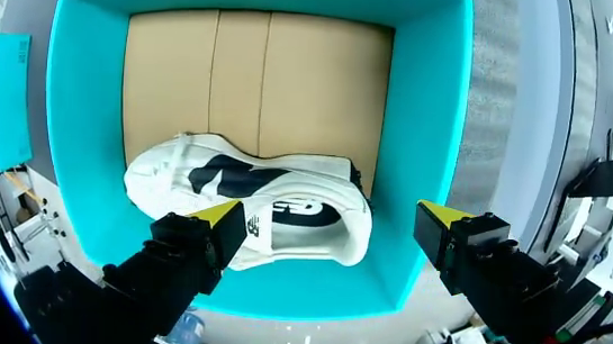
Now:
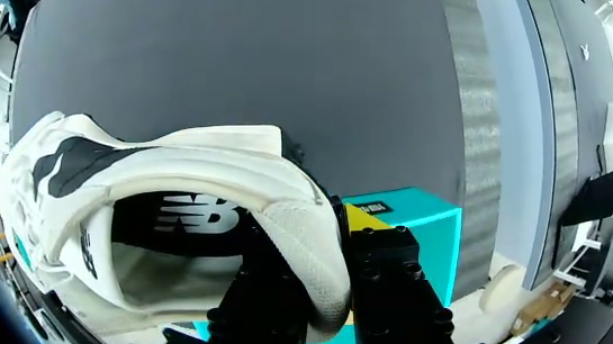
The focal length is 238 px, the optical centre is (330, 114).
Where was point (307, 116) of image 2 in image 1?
out of view
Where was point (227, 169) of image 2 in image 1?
moved
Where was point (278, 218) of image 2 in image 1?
moved
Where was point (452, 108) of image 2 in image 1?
out of view
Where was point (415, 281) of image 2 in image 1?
on the gripper
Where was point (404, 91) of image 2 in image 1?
out of view
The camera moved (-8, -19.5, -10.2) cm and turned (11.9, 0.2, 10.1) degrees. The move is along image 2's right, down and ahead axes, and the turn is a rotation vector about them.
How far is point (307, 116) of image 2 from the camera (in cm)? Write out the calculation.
Same point in image 1: out of view, so can't triangulate
Estimated depth ≈ 37.7 cm
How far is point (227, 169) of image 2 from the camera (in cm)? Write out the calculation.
Same point in image 1: it moved, so can't triangulate
Estimated depth ≈ 7.2 cm
